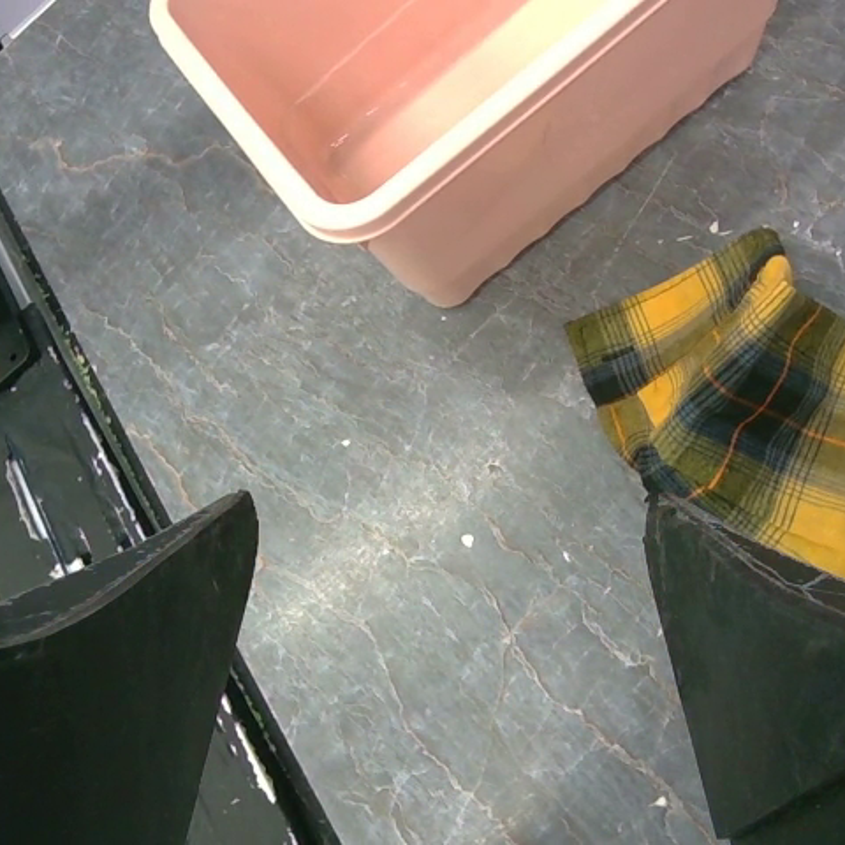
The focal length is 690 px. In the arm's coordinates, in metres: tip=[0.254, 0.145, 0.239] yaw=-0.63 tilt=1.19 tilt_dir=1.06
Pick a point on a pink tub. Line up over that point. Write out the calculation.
Pink tub: at (497, 157)
Spot straight below the gripper: (571, 575)
Error right in the image ≈ -0.010 m
Error up in the image ≈ 0.175 m
Image right, in the arm's axes = (cos(yaw), sin(yaw)) = (cos(-0.63), sin(-0.63)) = (0.808, -0.589)
Image up, in the arm's axes = (-sin(yaw), cos(yaw)) = (0.589, 0.808)
Move = error right * image right + error up * image up = -0.010 * (0.808, -0.589) + 0.175 * (0.589, 0.808) = (0.095, 0.147) m
Target = tip + move = (0.254, 0.145) + (0.095, 0.147) = (0.349, 0.292) m
Distance to move = sqrt(0.095^2 + 0.147^2) = 0.175 m
Lined up already (within 0.02 m)? 0.175 >= 0.02, so no
